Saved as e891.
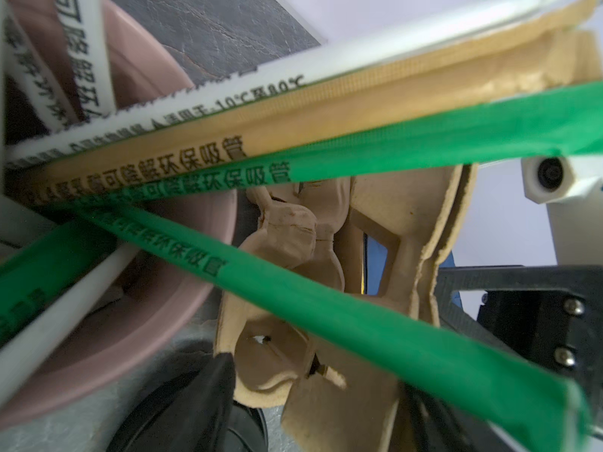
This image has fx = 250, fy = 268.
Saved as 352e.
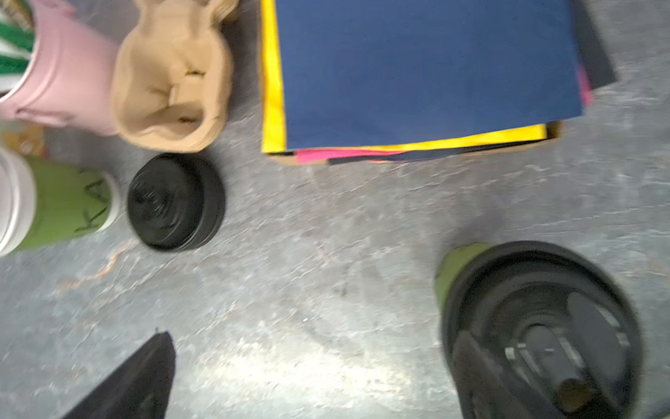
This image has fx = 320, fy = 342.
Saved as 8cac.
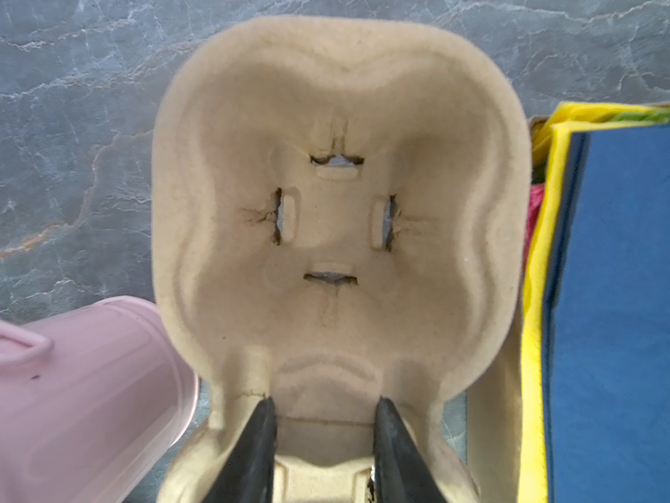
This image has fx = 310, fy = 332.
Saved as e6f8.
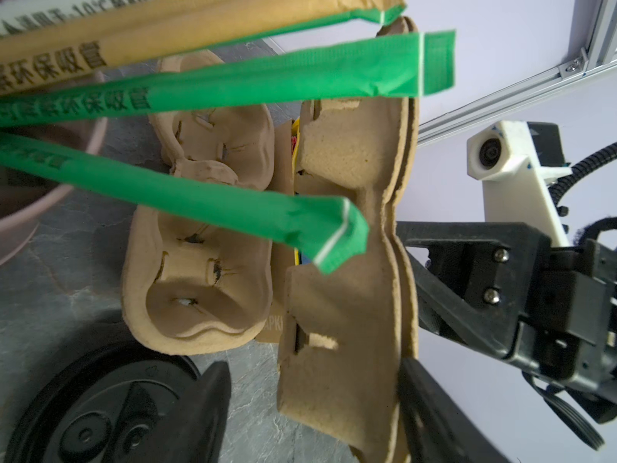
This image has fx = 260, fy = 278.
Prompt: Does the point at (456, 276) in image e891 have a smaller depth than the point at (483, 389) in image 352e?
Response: No

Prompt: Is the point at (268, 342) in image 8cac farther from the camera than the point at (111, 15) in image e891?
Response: Yes

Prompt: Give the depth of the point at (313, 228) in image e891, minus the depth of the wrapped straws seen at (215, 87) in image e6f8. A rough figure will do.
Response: 127 mm

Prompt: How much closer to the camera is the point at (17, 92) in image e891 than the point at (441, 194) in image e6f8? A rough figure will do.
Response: 515 mm

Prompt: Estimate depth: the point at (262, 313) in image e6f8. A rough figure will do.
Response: 185 mm

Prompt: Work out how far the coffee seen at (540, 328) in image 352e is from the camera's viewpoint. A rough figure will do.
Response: 161 mm

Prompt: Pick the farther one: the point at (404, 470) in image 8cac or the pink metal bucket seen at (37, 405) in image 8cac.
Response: The pink metal bucket seen at (37, 405) in image 8cac

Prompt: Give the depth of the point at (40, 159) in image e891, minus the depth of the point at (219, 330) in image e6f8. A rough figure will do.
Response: -74 mm

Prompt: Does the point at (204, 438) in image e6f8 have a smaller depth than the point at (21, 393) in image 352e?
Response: Yes

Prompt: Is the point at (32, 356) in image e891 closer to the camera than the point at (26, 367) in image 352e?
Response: Yes

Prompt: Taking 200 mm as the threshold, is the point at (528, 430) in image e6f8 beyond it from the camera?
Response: Yes

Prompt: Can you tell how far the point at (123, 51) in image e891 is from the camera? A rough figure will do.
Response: 78 mm

